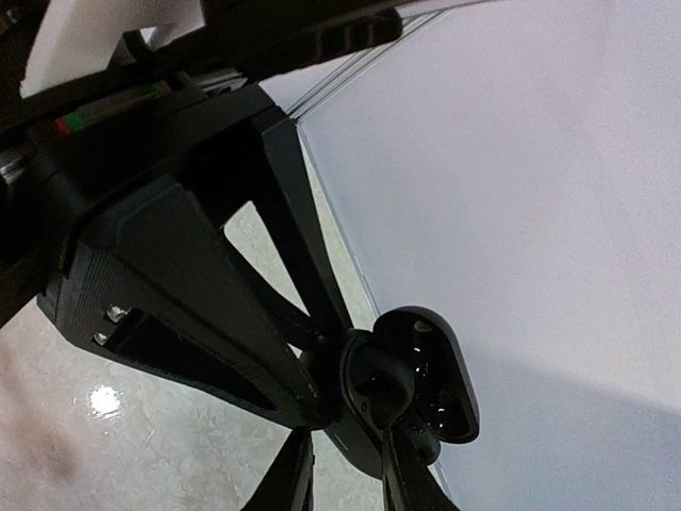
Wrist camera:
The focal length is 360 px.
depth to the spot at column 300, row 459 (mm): 74
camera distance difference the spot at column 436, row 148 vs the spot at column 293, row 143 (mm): 554
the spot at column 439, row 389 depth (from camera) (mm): 104
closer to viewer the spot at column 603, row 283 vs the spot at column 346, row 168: spot at column 603, row 283
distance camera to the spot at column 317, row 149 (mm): 805
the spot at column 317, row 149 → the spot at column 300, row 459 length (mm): 786
